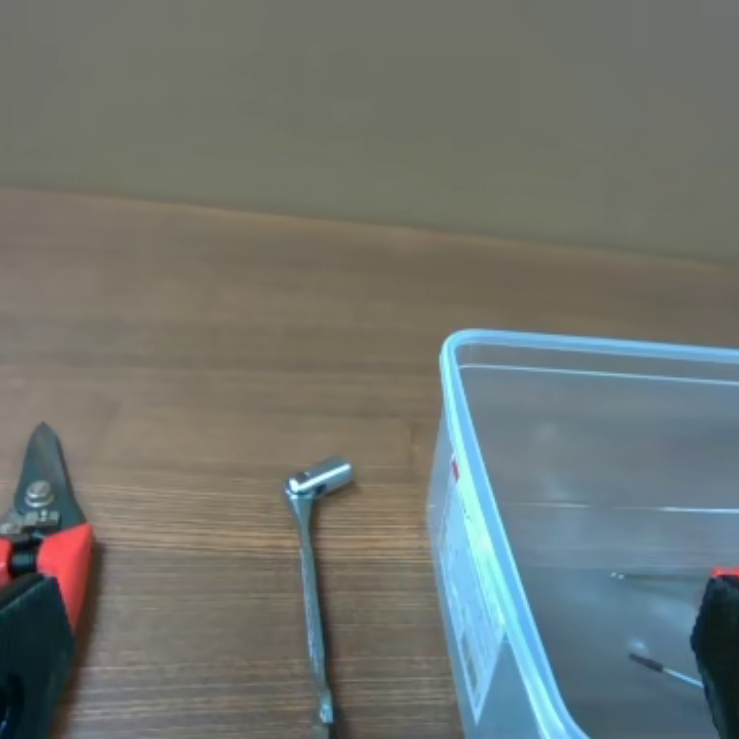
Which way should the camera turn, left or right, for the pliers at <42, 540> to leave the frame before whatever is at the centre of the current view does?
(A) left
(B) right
(B) right
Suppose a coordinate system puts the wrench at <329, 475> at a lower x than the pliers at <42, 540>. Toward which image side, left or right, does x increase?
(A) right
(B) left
(B) left
